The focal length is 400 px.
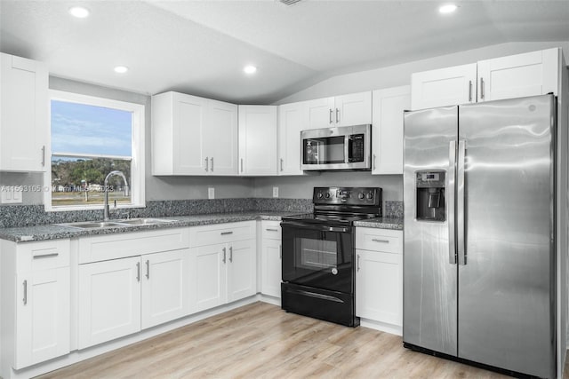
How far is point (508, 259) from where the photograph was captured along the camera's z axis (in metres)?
2.57

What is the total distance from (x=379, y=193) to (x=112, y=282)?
2.45 metres

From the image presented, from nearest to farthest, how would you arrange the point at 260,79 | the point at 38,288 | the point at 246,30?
the point at 38,288
the point at 246,30
the point at 260,79

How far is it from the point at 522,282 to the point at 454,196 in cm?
66

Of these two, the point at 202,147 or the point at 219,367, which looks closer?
the point at 219,367

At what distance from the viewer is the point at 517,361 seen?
254cm

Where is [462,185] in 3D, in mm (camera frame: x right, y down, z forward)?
(1191, -24, 2693)

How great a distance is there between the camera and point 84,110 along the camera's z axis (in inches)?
138

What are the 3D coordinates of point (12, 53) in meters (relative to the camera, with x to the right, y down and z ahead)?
(-1.93, -0.96, 2.85)

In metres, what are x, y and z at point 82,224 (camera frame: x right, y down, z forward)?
(-1.64, 0.28, 3.27)

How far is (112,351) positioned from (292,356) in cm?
133

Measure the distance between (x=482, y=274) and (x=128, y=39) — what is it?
2.96 metres

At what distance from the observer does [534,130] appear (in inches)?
97.7

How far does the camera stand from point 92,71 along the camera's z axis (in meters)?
3.29

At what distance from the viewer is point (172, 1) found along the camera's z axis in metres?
2.59

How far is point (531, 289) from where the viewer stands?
2500 mm

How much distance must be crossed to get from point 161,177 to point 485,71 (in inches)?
118

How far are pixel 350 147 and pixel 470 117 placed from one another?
1.23 metres

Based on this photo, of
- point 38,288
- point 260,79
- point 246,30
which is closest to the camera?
point 38,288

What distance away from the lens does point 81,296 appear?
2764 mm

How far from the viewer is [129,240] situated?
120 inches

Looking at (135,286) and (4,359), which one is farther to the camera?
(135,286)

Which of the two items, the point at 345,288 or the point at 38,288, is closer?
the point at 38,288
